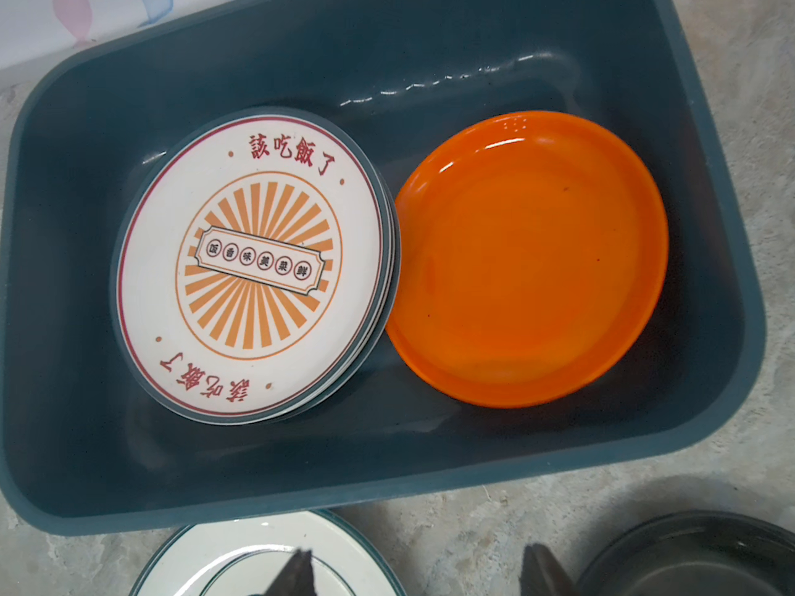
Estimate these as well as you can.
Input: After a horizontal flip of this frame, like a selfie preview, where would the plastic bin at pixel 60,419 appear: right or left?
Output: right
Input: If the robot shifts sideways to the camera's right, does it go toward or away from the orange plate at pixel 528,258?
Output: toward
